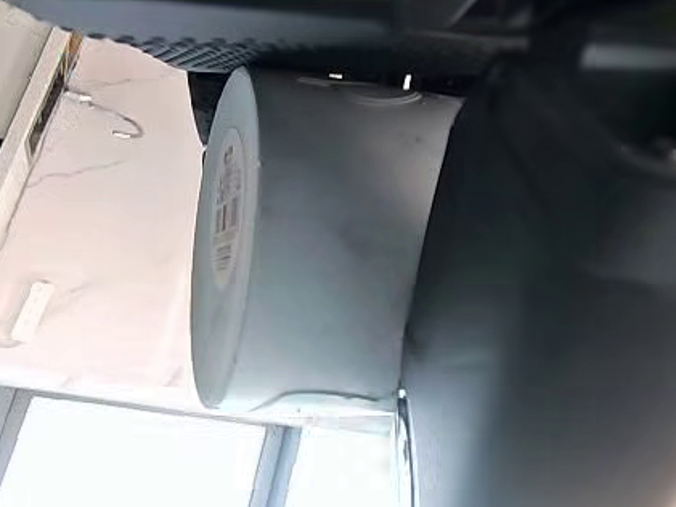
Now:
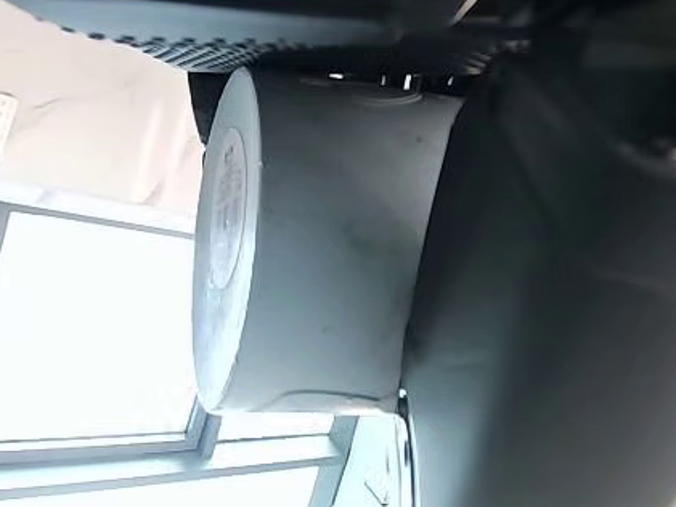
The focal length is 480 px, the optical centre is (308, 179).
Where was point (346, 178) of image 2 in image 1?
moved
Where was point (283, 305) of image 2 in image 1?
moved
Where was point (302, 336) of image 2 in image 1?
moved
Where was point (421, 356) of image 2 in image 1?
on the gripper
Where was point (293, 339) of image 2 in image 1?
moved
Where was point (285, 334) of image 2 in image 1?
moved
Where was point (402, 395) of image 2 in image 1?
on the gripper
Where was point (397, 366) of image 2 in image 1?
moved
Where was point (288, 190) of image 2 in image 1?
moved
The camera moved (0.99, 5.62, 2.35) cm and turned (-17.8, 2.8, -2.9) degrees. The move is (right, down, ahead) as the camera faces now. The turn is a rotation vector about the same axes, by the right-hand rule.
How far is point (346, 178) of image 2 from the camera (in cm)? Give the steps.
Match in image 1: it moved, so can't triangulate
Depth by eye ≈ 7.0 cm
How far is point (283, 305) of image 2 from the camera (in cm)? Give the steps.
Match in image 1: it moved, so can't triangulate
Depth by eye ≈ 6.9 cm
